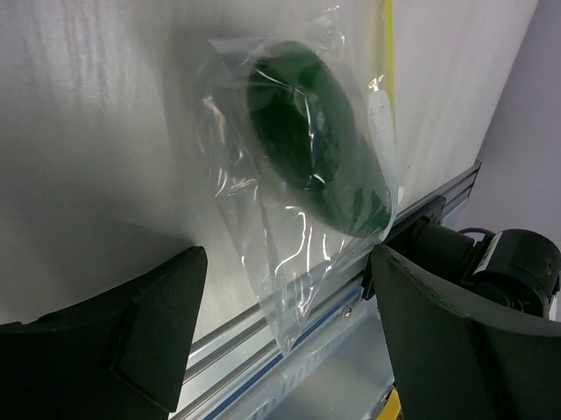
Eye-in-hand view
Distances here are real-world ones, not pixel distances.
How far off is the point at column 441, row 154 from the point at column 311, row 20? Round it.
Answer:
30 cm
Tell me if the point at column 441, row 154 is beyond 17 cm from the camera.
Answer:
yes
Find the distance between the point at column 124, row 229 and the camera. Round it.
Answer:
12 cm
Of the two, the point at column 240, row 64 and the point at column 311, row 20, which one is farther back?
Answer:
the point at column 311, row 20
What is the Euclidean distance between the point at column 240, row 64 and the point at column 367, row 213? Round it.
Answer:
10 cm
